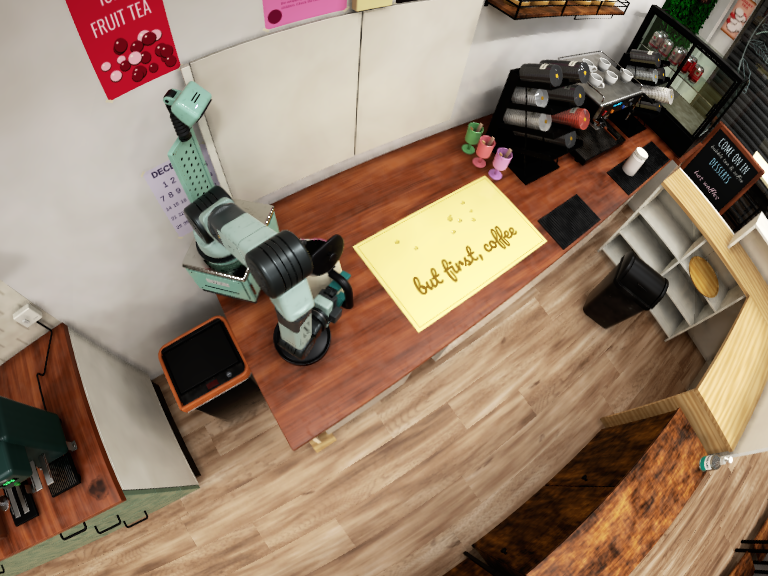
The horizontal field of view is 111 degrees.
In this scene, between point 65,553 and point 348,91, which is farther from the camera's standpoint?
point 65,553

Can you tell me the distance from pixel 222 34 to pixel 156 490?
5.034 ft

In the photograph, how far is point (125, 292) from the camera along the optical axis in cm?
128.0

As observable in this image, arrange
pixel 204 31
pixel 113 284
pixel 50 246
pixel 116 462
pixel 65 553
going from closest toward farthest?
1. pixel 204 31
2. pixel 50 246
3. pixel 116 462
4. pixel 113 284
5. pixel 65 553

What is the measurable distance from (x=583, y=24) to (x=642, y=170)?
0.825m

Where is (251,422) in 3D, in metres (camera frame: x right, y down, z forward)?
(-0.695, 0.706, 1.917)

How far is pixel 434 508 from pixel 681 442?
125.2 centimetres

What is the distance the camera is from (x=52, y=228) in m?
0.851

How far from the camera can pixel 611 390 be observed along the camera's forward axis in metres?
2.155

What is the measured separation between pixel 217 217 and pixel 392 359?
2.231 ft

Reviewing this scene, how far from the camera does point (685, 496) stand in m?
1.204

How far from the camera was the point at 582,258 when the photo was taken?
255.3cm

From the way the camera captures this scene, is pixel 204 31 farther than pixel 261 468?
No

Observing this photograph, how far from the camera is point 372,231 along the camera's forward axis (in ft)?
4.626

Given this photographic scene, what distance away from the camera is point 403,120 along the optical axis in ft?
4.753

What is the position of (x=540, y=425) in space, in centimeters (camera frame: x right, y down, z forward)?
(88.9, 78.1, 203.8)

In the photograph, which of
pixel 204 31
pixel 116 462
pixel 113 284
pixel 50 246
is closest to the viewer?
pixel 204 31

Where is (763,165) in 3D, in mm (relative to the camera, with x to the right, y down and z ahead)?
(3387, -1093, 2248)

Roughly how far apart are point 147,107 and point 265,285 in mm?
602

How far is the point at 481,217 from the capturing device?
1479 millimetres

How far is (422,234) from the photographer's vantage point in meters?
1.419

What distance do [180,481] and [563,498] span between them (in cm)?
173.5
